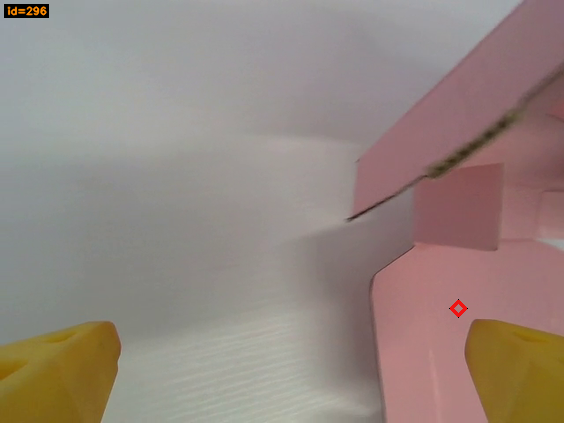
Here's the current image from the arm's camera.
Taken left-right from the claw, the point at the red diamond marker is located 111 mm to the right.
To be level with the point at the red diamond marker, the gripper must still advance 103 mm.
